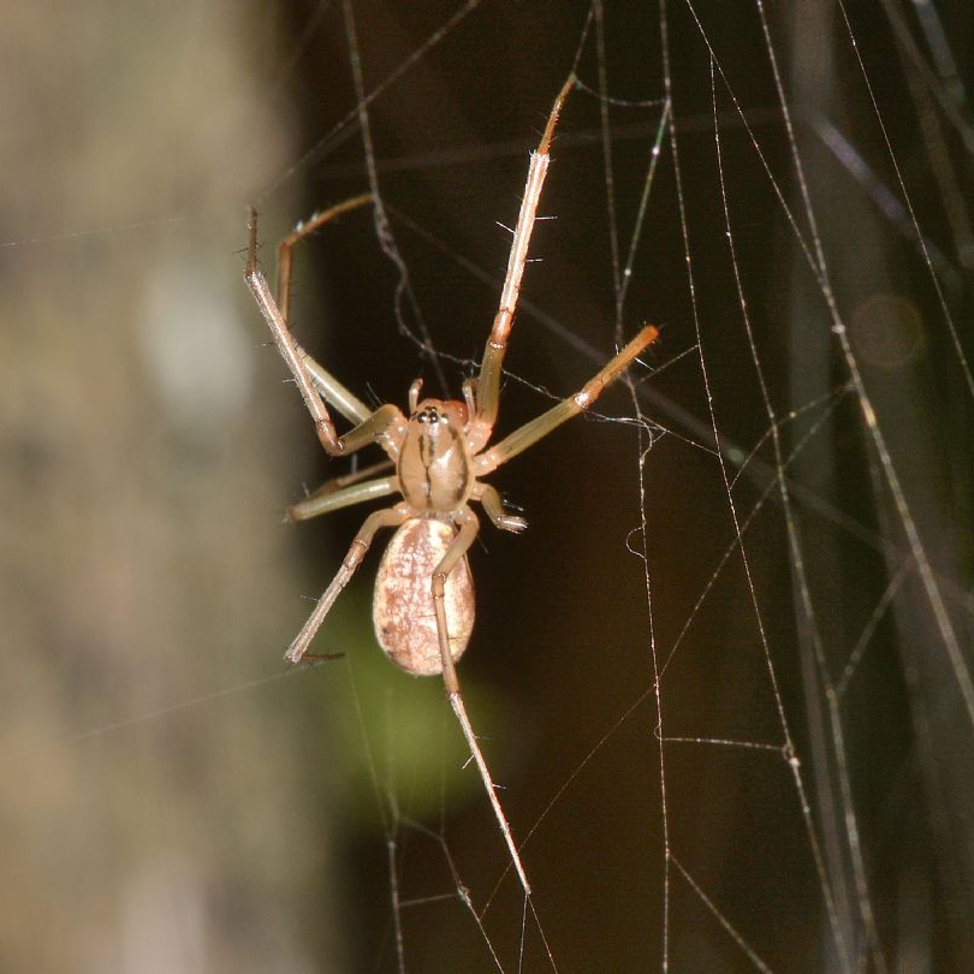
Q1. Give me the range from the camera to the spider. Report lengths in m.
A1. 0.032m.

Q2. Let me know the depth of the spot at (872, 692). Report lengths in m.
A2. 0.038m.

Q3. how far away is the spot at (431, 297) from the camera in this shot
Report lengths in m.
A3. 0.037m.

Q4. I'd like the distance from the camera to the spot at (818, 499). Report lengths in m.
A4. 0.036m.

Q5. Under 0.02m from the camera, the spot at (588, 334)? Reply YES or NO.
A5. NO.

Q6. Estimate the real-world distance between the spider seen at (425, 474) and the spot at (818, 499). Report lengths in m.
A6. 0.012m.

